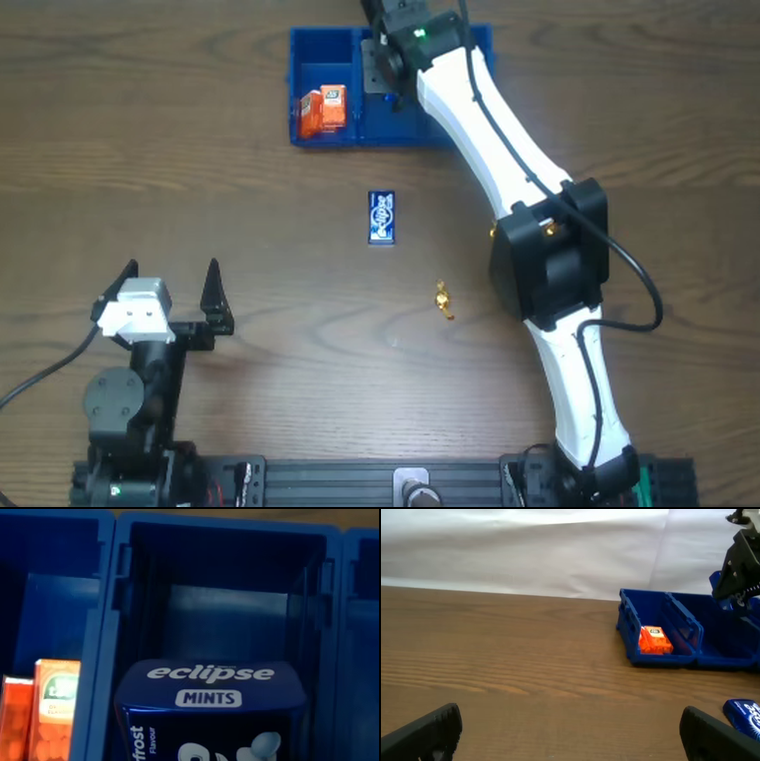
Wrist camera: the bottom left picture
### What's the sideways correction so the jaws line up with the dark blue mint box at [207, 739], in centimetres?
Approximately 0.2cm to the left.

